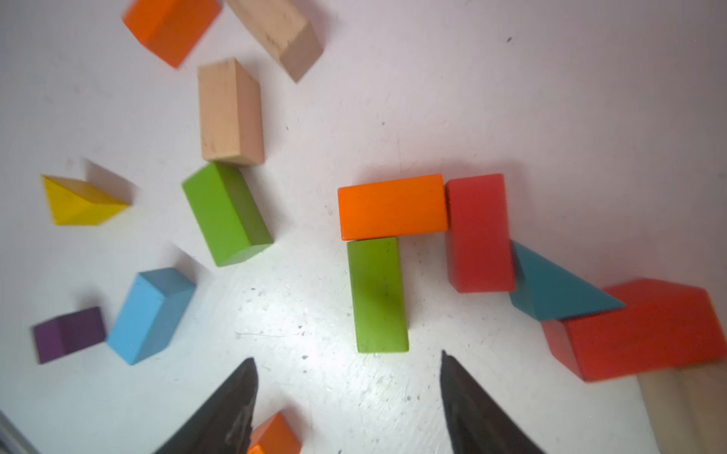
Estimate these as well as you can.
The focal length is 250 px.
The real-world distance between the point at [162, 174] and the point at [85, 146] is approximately 8.7 centimetres.
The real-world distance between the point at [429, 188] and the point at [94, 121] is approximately 29.4 centimetres.
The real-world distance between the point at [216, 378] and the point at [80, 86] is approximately 27.1 centimetres.
